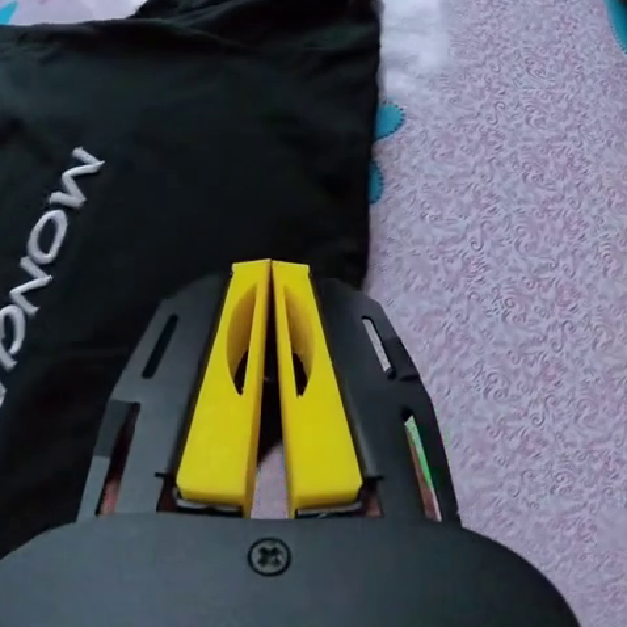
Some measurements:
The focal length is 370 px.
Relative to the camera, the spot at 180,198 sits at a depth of 237 millimetres.
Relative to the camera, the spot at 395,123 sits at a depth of 222 millimetres.
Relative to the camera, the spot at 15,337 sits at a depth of 255 millimetres.
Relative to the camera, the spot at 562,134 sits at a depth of 204 millimetres.
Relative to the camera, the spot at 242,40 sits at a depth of 241 millimetres.
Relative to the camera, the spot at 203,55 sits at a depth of 246 millimetres.
